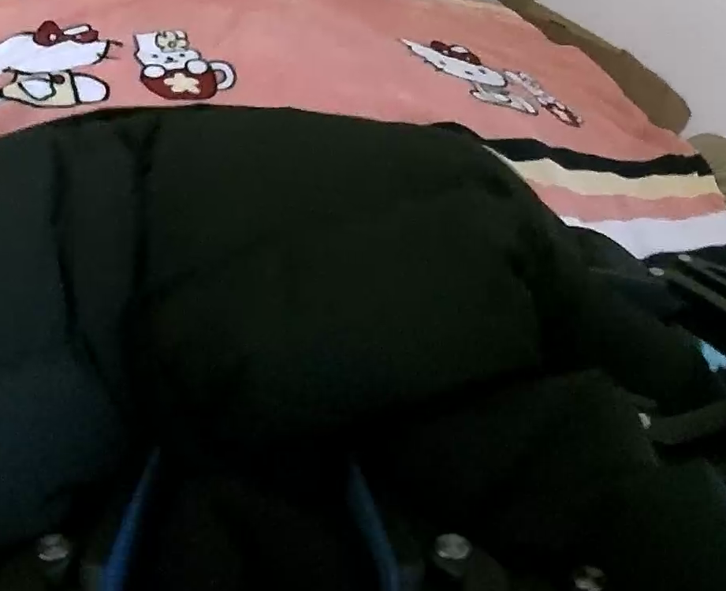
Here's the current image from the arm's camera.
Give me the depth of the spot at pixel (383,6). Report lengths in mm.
737 millimetres
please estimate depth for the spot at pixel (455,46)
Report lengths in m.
0.696 metres
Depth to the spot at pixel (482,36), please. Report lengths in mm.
785 millimetres
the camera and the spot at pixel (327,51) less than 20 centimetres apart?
no
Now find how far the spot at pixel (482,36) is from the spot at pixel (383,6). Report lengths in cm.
19.0 centimetres
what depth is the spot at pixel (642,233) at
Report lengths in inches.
18.9 inches
